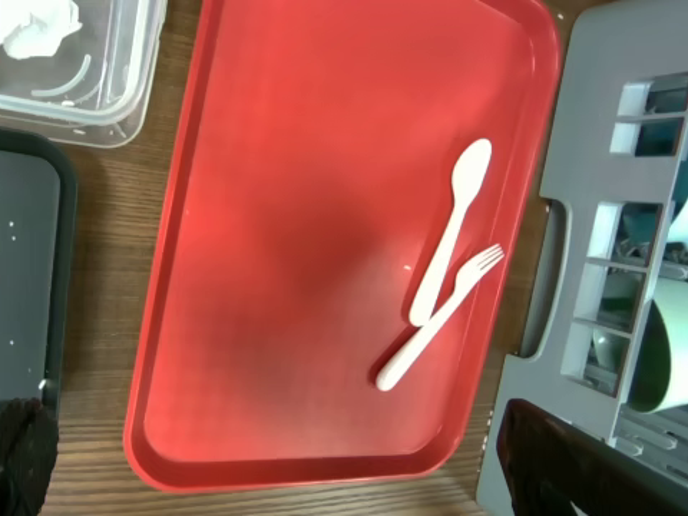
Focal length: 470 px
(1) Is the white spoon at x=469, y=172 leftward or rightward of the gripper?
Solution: right
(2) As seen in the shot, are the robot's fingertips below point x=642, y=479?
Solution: no
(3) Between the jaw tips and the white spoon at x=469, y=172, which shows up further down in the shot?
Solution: the jaw tips
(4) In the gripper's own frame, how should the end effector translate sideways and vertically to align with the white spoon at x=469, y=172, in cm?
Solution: 15.5 right and 3.0 down
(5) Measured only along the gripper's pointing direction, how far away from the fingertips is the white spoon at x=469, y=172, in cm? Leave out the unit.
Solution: 29.8
